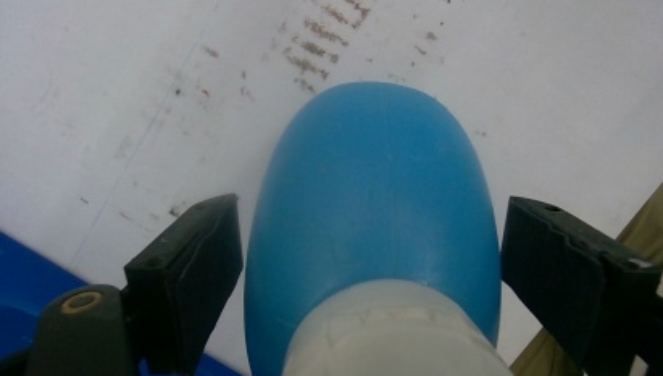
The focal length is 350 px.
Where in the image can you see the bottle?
[373,197]

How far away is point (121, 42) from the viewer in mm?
211

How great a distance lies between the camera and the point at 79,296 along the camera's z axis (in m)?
0.07

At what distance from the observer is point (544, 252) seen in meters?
0.08

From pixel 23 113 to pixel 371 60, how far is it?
0.22 m

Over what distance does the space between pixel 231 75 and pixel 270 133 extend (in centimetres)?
4.2

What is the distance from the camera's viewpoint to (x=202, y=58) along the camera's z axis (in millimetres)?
212

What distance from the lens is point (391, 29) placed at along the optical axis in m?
0.21

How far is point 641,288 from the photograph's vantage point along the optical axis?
64 mm

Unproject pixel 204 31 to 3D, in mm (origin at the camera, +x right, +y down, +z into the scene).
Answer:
(-76, -93, 210)

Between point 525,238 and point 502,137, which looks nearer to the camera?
point 525,238

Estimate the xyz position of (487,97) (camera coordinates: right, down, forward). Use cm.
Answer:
(9.8, -5.7, 21.8)

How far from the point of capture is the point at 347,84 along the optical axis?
0.384ft

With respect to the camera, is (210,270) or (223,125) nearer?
(210,270)

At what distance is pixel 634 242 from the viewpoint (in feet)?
1.15

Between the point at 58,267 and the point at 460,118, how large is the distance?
278 mm

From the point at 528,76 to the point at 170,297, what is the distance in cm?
23.3

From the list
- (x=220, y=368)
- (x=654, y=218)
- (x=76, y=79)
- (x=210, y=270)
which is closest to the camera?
(x=210, y=270)
